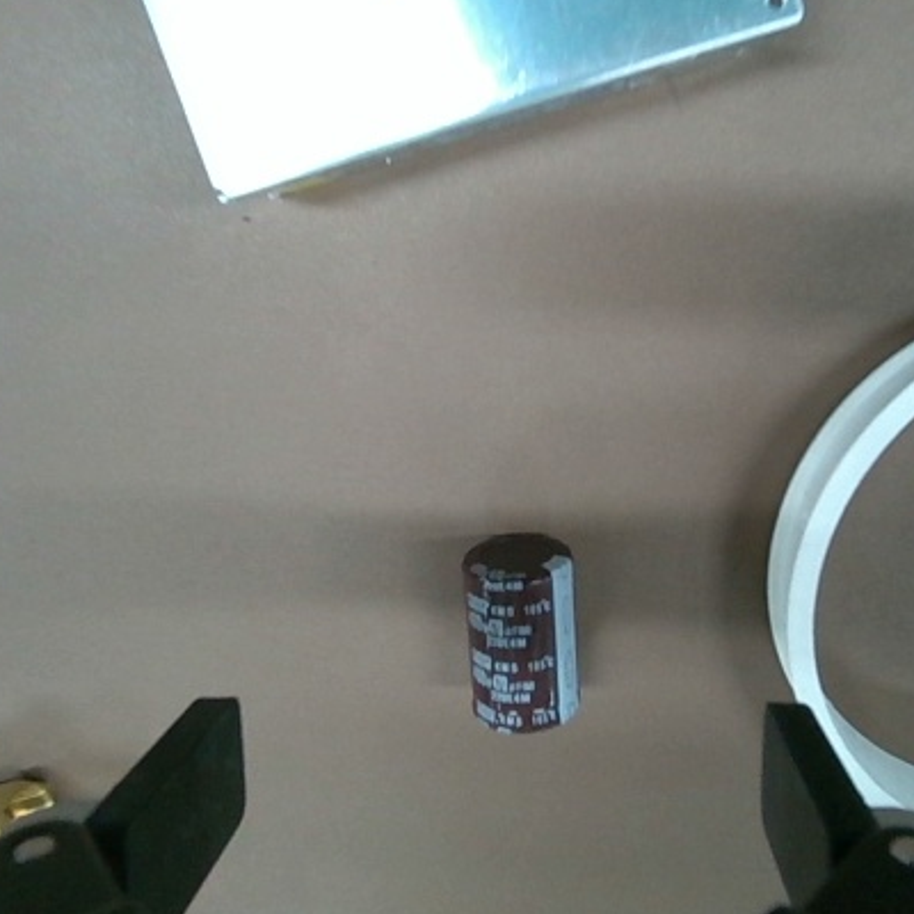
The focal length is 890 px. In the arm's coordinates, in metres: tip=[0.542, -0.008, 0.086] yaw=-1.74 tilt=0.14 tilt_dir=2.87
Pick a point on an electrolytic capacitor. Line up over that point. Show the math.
Electrolytic capacitor: at (522, 631)
Going straight down, the gripper lands at: (521, 601)
Error right in the picture ≈ 0.000 m
Error up in the picture ≈ -0.008 m
Picture right, in the arm's axes = (cos(yaw), sin(yaw)) = (cos(-1.74), sin(-1.74)) = (-0.168, -0.986)
Picture up, in the arm's axes = (-sin(yaw), cos(yaw)) = (0.986, -0.168)
Move = error right × picture right + error up × picture up = 0.000 × (-0.168, -0.986) + (-0.008) × (0.986, -0.168) = (-0.008, 0.001) m
Goal = tip + move = (0.542, -0.008) + (-0.008, 0.001) = (0.534, -0.007) m
Length of the move = √((-0.008)² + 0.001²) = 0.008 m
Lined up to begin with (within 0.02 m)? 0.008 < 0.02, so yes
